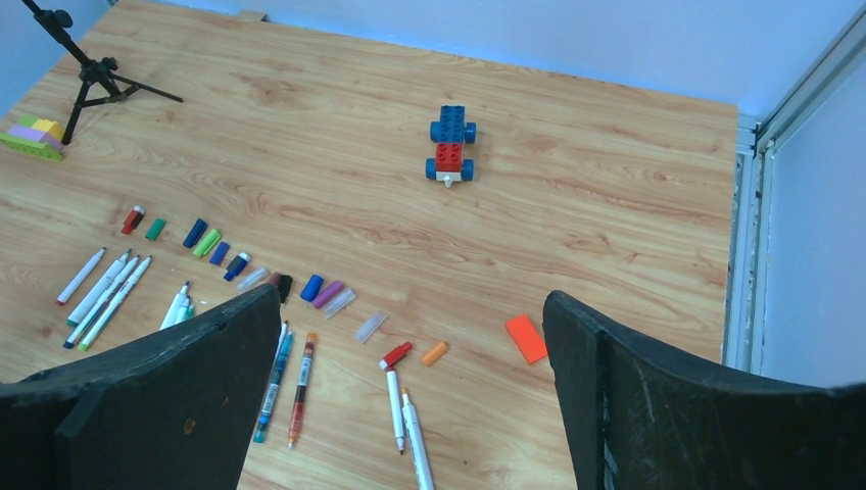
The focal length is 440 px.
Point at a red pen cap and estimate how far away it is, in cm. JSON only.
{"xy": [392, 357], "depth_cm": 47.4}
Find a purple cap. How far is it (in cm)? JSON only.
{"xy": [335, 286], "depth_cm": 52.3}
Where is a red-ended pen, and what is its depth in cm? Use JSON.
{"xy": [310, 336], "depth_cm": 50.0}
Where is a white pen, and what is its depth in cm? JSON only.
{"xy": [131, 283], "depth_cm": 54.9}
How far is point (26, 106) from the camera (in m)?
0.73
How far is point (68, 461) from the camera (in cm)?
6.2
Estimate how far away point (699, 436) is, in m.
0.06
